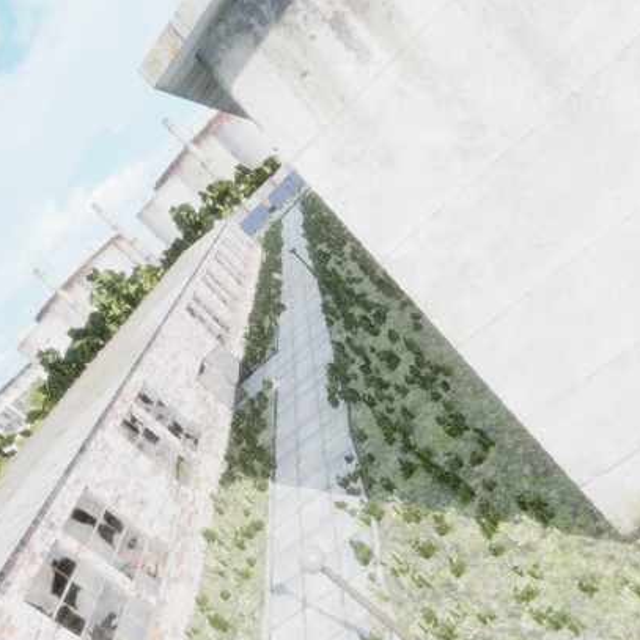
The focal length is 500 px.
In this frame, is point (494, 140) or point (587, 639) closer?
point (494, 140)

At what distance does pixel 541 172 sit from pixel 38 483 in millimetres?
13759

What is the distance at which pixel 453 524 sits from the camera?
9.29 metres

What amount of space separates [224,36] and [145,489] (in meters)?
13.2

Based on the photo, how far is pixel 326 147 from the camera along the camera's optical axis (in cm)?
507

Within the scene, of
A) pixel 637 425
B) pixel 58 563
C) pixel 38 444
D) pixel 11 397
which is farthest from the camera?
pixel 11 397

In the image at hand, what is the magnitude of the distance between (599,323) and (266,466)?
461 inches

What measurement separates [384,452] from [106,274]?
2085 inches

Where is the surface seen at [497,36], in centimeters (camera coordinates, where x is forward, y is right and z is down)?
(487, 155, -251)

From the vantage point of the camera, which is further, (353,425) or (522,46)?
(353,425)

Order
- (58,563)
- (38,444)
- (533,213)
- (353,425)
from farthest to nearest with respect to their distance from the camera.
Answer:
(58,563), (38,444), (353,425), (533,213)

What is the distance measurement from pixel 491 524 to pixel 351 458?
16.5 feet

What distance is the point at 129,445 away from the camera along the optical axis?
15294 millimetres

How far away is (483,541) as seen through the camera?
8.59 metres

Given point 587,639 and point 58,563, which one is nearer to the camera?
point 587,639

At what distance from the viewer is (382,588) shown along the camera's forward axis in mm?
9030

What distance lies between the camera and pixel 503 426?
10312mm

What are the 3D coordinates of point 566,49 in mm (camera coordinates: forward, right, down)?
(4956, 2183, -2411)

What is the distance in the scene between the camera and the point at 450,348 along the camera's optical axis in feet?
45.5

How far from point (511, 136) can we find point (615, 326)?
245 cm

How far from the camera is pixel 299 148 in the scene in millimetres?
5050

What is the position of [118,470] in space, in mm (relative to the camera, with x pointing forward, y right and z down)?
(14120, -5993, 4495)

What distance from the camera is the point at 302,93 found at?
489cm
